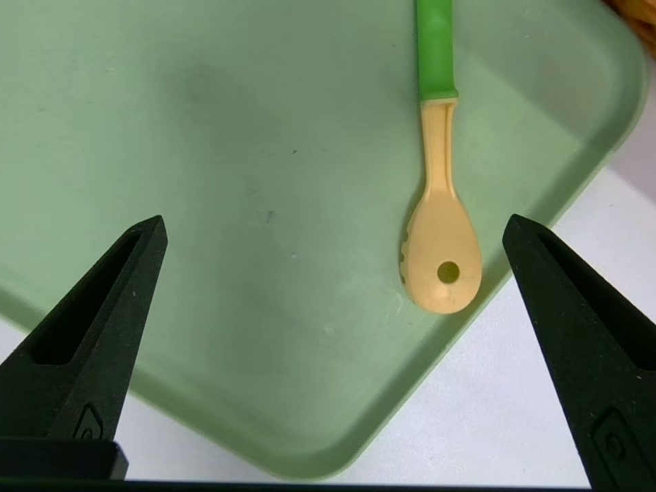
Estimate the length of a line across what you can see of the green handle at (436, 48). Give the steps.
True span ≈ 1.4 cm
Endpoints: (418, 50), (452, 48)
Apparent span = √((452 - 418)² + (50 - 48)²) = 34 px
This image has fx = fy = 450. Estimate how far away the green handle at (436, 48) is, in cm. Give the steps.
Depth = focal length · true span / apparent span = 450 · 1.4 / 34 = 18.5 cm
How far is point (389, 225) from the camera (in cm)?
21.5
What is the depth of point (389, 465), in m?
0.248
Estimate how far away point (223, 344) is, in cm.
23.0
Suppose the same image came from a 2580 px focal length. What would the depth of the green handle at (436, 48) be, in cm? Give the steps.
Depth = focal length · true span / apparent span = 2580 · 1.4 / 34 = 106.2 cm
